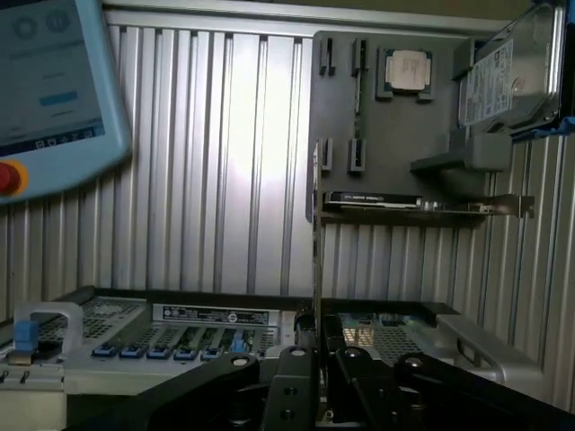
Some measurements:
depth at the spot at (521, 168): 16.3 in
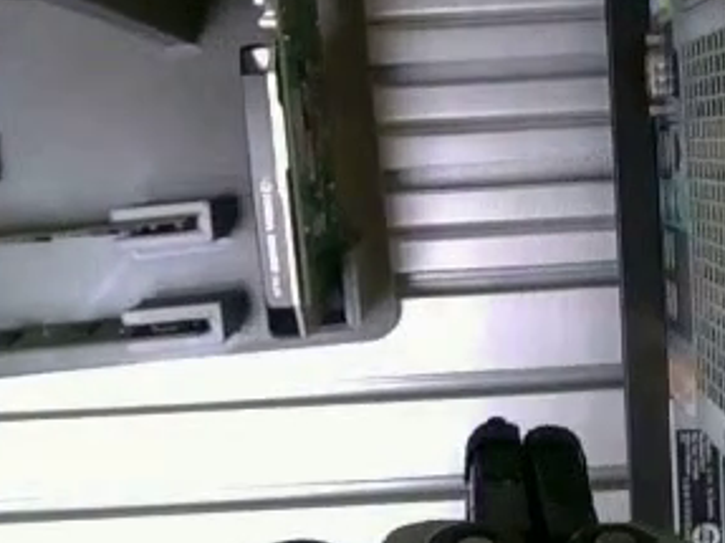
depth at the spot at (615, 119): 13.8 in
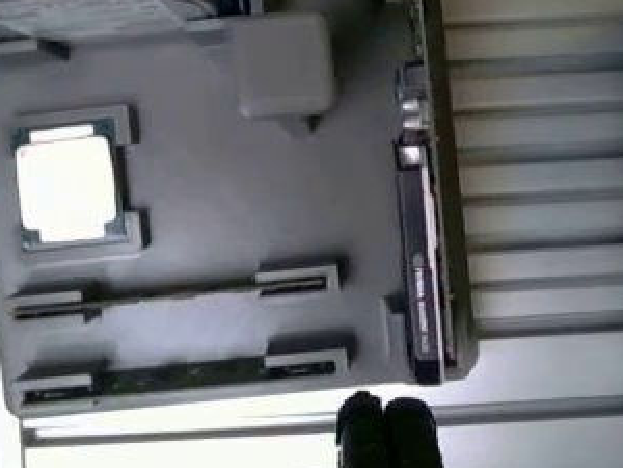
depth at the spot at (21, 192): 13.9 in
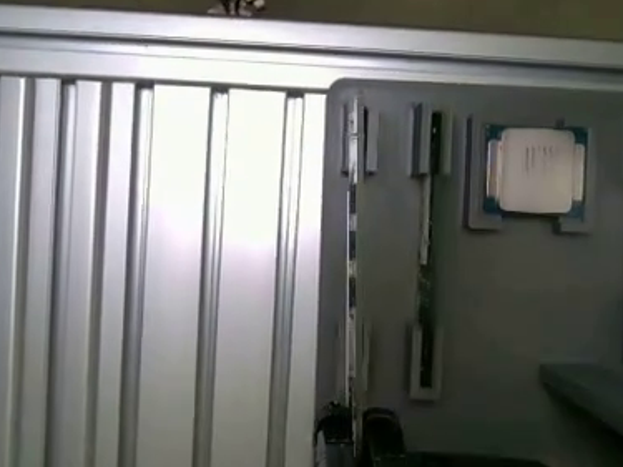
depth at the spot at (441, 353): 12.5 in
